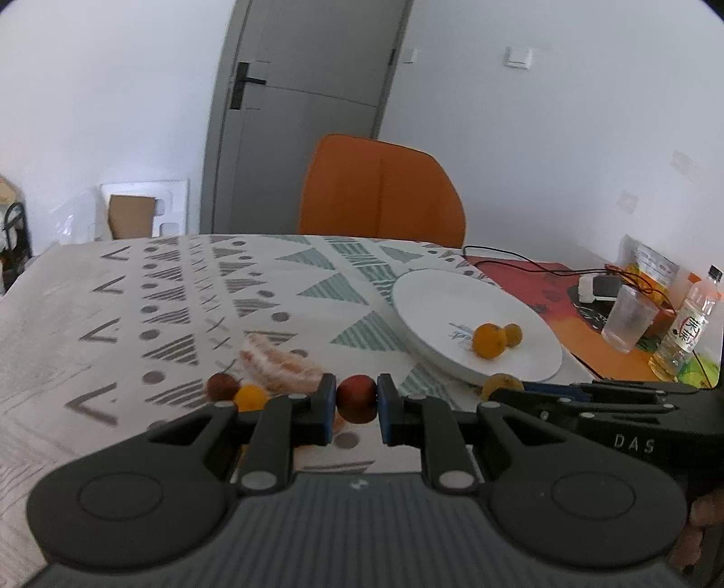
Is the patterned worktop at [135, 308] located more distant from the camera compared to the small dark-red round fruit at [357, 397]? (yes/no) Yes.
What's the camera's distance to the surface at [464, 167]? 118.6 centimetres.
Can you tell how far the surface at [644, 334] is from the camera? 54.5 centimetres.
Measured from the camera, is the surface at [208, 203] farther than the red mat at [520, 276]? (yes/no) Yes.
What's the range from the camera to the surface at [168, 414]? 19.9 centimetres.
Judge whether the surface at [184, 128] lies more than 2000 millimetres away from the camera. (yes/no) No.
